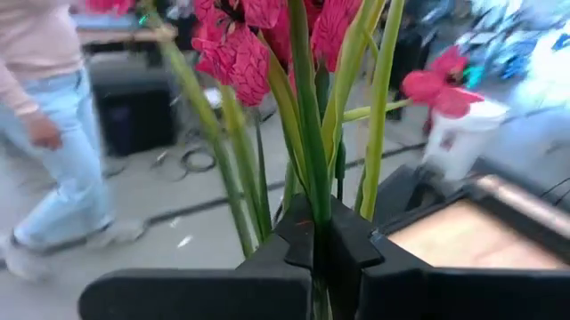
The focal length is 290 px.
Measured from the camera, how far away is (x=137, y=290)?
1.37 inches

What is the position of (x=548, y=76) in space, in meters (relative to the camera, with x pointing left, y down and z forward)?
(-3.993, -1.326, 4.371)

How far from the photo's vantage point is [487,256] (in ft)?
1.773

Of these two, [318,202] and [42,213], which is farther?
[42,213]

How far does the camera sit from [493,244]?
570 mm

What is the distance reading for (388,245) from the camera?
0.219 feet

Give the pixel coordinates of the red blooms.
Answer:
(236,49)

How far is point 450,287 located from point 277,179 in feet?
7.131

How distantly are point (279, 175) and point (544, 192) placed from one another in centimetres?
216.3

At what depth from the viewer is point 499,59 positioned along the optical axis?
4.511 meters

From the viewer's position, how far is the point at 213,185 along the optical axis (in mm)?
2052

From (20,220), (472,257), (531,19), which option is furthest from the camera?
(531,19)

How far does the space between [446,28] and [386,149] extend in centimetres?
239.3

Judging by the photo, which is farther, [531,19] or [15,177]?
[531,19]

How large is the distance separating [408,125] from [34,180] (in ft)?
11.092

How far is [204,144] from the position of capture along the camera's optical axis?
8.191 feet

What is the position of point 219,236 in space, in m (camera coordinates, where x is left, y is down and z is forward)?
(0.394, 0.423, 1.674)

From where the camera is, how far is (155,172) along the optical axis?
6.969 ft
